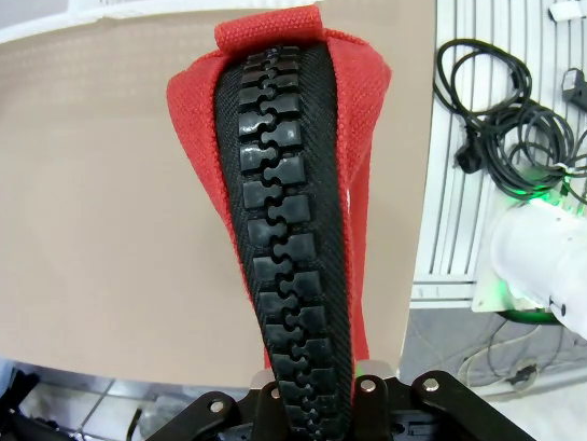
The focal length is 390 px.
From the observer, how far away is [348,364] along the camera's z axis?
3.25 inches

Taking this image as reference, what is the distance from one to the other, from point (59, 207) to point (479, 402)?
0.432 metres

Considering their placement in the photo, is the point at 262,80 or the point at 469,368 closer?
the point at 262,80

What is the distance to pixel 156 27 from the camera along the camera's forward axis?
0.336 meters

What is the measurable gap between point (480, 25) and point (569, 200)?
0.914 feet

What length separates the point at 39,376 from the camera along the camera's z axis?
4.768ft

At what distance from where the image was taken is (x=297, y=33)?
98 millimetres

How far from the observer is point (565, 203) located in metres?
0.468

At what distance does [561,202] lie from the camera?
1.547 ft

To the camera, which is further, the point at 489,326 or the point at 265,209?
the point at 489,326

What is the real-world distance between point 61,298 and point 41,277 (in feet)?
0.120

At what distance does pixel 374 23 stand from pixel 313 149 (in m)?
0.331

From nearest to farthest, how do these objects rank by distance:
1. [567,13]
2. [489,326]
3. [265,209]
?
1. [265,209]
2. [567,13]
3. [489,326]

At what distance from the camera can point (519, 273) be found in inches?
18.96

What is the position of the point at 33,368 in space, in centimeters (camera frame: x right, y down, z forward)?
(-122.4, 68.2, 146.0)

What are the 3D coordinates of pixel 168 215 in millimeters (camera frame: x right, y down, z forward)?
(-129, -6, 389)

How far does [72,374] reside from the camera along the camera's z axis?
4.932 ft

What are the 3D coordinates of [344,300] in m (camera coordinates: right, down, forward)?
(0.010, 0.016, 0.079)

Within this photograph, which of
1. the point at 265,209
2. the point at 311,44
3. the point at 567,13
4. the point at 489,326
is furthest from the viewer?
the point at 489,326

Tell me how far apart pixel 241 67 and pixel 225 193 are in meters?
0.033

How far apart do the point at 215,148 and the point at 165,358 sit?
1.365 feet

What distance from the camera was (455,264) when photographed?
56.4 cm

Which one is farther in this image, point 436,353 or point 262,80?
point 436,353
